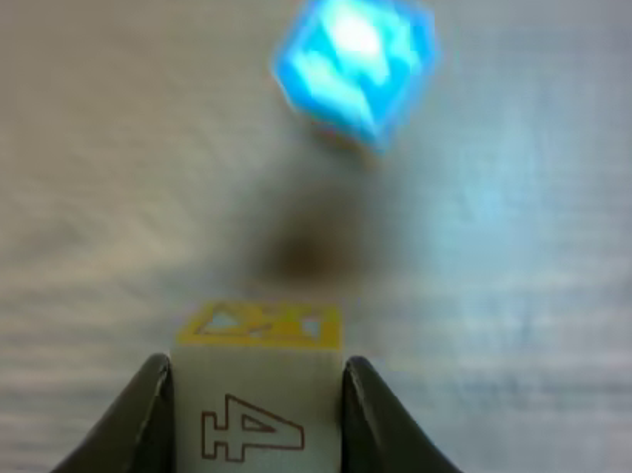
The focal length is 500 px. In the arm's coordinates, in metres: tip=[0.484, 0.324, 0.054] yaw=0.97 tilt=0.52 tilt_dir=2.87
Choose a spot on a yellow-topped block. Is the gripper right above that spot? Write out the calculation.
Yellow-topped block: pixel (261, 419)
Spot straight below the gripper: (256, 386)
Offset right in the picture ≈ 0.003 m
Offset up in the picture ≈ -0.003 m
Picture right, in the arm's axes = (cos(yaw), sin(yaw)) = (cos(0.97), sin(0.97)) = (0.565, 0.825)
Picture up, in the arm's axes = (-sin(yaw), cos(yaw)) = (-0.825, 0.565)
Move = offset right × picture right + offset up × picture up = 0.003 × (0.565, 0.825) + (-0.003) × (-0.825, 0.565) = (0.004, 0.001) m
New position = tip + move = (0.484, 0.324) + (0.004, 0.001) = (0.488, 0.325) m
Length of the move = √(0.004² + 0.001²) = 0.004 m
Lined up (within 0.02 m)? 0.004 < 0.02, so yes
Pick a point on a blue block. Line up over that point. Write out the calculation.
Blue block: pixel (355, 46)
Spot straight below the gripper: (256, 386)
Offset right in the picture ≈ 0.019 m
Offset up in the picture ≈ 0.073 m
Picture right, in the arm's axes = (cos(yaw), sin(yaw)) = (cos(0.97), sin(0.97)) = (0.565, 0.825)
Picture up, in the arm's axes = (-sin(yaw), cos(yaw)) = (-0.825, 0.565)
Move = offset right × picture right + offset up × picture up = 0.019 × (0.565, 0.825) + 0.073 × (-0.825, 0.565) = (-0.049, 0.057) m
New position = tip + move = (0.484, 0.324) + (-0.049, 0.057) = (0.435, 0.381) m
Length of the move = √((-0.049)² + 0.057²) = 0.075 m
Lined up before the move (within 0.02 m)? 0.075 ≥ 0.02, so no
